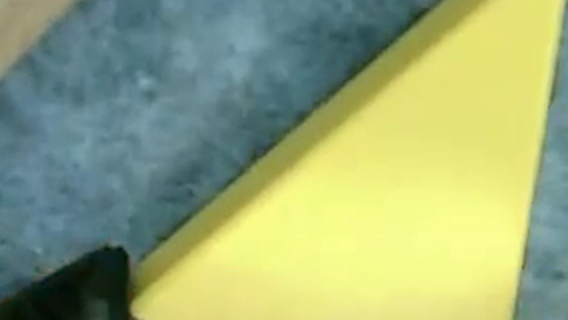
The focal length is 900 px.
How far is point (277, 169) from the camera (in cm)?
10.9
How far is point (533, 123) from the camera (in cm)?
10.1
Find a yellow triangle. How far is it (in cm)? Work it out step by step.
Location: (345, 285)
Edge pixels: (221, 196), (525, 245)
Size in pixels = sqrt((525 - 221)^2 + (245 - 196)^2) = 308 px
True size ≈ 3.7 cm
Depth = focal length * true size / size in pixels = 900 * 3.7 / 308 = 10.8 cm
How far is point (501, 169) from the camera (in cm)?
10.4
